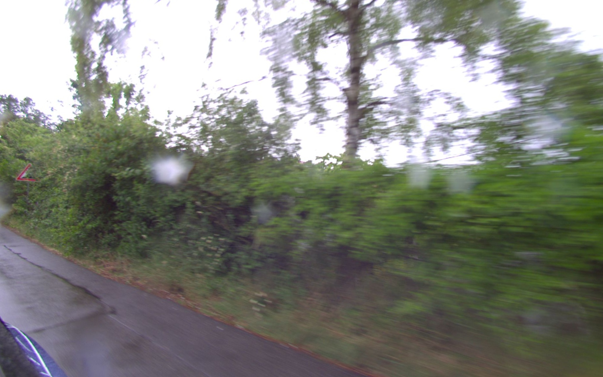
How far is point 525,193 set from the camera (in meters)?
2.36

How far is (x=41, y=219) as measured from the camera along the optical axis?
12.2 meters

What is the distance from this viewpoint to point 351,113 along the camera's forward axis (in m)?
4.47

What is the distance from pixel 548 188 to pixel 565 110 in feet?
2.40

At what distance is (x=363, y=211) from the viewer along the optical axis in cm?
341

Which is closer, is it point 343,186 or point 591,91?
point 591,91

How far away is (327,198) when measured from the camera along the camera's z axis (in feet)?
11.7

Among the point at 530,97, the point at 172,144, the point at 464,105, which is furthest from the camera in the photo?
the point at 172,144

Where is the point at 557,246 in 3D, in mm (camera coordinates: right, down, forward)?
(1901, 419, 2471)

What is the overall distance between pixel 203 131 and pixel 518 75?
17.0ft

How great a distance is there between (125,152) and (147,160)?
0.53 metres

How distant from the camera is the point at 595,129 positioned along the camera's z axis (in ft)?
8.25

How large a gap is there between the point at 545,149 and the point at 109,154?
643 cm

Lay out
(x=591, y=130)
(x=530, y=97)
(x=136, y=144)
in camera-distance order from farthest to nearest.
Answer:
(x=136, y=144)
(x=530, y=97)
(x=591, y=130)

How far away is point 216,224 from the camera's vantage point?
547cm

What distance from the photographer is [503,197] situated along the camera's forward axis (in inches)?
93.3

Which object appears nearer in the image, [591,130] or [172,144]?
[591,130]

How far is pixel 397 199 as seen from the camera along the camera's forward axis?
3.00m

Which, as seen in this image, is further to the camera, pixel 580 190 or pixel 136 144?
pixel 136 144

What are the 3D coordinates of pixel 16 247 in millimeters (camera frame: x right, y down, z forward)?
(-8326, 1671, 9495)

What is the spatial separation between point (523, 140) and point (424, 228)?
1.14 meters

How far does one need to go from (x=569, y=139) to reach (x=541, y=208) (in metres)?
0.97

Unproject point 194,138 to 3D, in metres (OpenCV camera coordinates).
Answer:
(-2.14, -0.97, 6.53)
